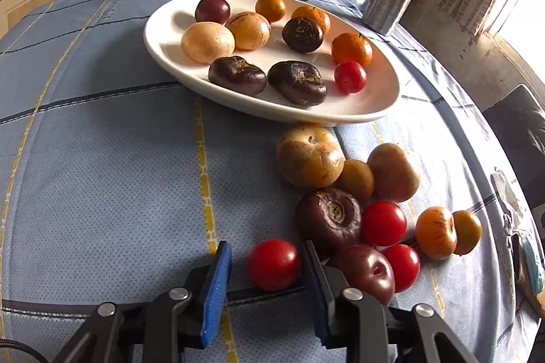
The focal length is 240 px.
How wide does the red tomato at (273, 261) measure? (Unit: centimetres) about 2.5 cm
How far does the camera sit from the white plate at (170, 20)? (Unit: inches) about 7.4 in
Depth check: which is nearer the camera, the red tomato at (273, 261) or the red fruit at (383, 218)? the red tomato
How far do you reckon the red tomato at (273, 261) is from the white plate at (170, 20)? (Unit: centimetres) about 24.0 cm
